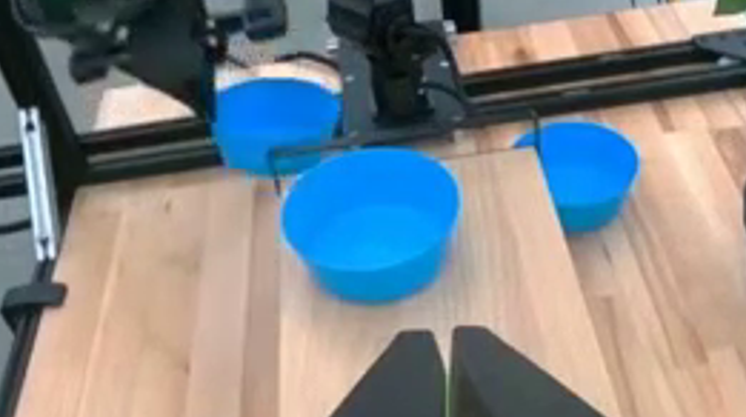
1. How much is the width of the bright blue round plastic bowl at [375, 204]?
11.1 cm
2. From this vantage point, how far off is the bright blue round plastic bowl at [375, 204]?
64.5 cm
